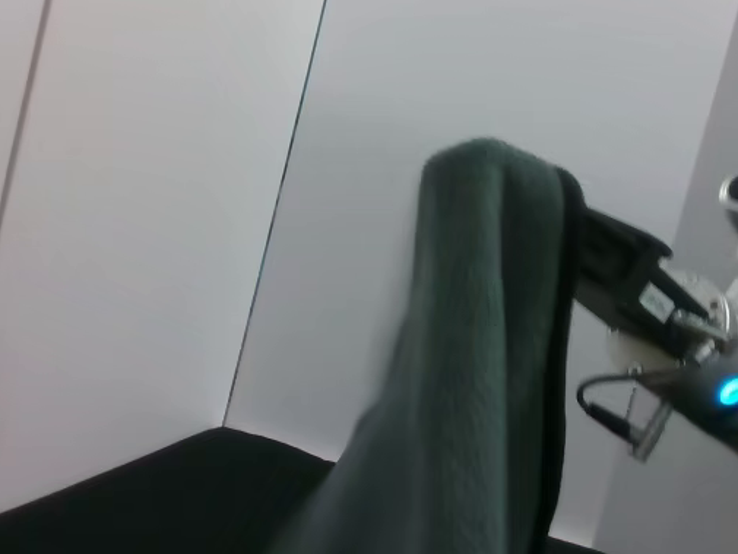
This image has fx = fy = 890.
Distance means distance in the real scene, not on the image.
Measured point to point, the point at (691, 231) and the point at (240, 209) are 442 mm apart.
Measured point to point, the point at (176, 370) and the point at (583, 155) are 434 mm apart.
Measured point to point, the point at (674, 177) and the point at (272, 152) are 387 mm apart.
In camera coordinates, the point at (240, 209) has a depth of 843 mm.
Relative to the camera, the point at (272, 152) sits at a depth of 875 mm.
By my estimate, the point at (583, 155) is 852 mm from the camera.
When the point at (187, 127) and the point at (691, 231) are compared by camera distance, the farther is the point at (691, 231).
The depth of the point at (674, 177) is 842 mm.
